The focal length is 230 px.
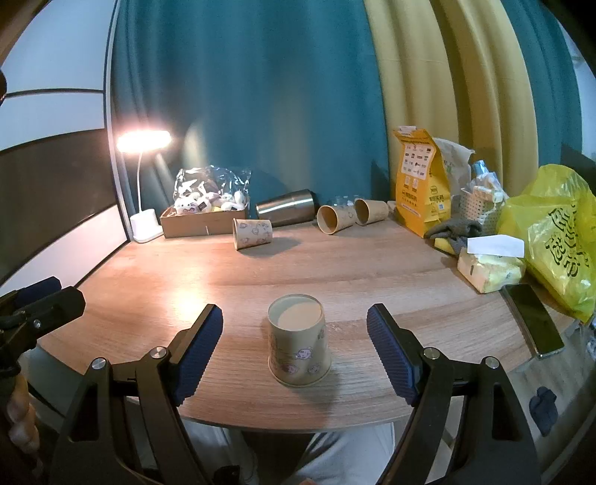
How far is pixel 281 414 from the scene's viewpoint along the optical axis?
17.9cm

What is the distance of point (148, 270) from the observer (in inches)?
17.23

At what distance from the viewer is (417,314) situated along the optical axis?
282 mm

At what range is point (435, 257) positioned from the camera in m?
0.406

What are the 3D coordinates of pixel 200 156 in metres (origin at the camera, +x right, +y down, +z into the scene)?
(-0.282, -0.261, 0.604)

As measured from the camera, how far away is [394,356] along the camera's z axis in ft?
0.256

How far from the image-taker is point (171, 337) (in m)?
0.269

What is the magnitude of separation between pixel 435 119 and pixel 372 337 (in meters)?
0.709

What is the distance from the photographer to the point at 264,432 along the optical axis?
0.585ft

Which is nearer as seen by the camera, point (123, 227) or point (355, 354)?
point (355, 354)

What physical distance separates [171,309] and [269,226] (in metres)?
0.274

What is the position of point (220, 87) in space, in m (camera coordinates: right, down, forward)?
(-0.212, -0.443, 0.512)

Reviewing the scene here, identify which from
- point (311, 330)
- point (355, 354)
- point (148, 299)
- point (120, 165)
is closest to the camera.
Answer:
point (311, 330)

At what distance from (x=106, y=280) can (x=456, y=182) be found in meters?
0.873

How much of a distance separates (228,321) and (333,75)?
2.129 feet

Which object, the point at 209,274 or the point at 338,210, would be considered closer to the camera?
the point at 209,274

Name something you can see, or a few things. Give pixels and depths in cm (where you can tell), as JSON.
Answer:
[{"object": "printed paper cup", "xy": [299, 341], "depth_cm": 18.8}, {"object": "wooden table", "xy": [335, 261], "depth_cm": 43.6}, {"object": "tissue pack", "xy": [492, 271], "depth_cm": 27.1}, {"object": "yellow plastic bag", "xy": [559, 239]}, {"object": "lit desk lamp", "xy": [143, 224], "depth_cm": 58.7}, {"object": "steel tumbler", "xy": [286, 213], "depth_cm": 59.3}]

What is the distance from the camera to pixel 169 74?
468 mm
